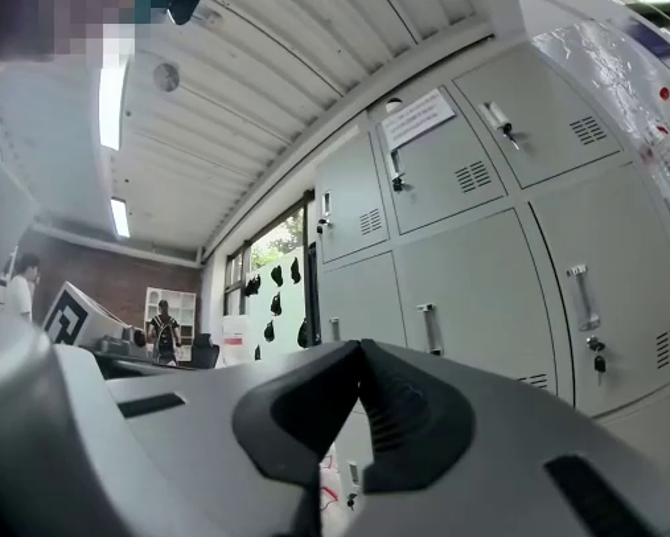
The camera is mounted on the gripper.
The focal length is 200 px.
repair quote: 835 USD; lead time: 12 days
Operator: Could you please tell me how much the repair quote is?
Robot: The repair quote is 835 USD.
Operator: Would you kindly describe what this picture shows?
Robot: A wide-angle view past a gripper's closed jaws shows a row of metal cabinets with handles and keys on the right, and a room with two people, windows and ceiling lights on the left.
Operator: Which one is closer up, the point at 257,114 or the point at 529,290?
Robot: point at 529,290
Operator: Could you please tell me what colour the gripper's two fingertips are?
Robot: Black
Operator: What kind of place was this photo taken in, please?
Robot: It was taken indoors, in a room that looks like a workshop or office.
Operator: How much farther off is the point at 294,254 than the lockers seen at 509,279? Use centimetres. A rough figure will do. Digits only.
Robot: 190
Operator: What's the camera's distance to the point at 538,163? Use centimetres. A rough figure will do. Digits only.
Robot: 24
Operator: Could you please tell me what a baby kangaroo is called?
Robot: A baby kangaroo is called a joey.
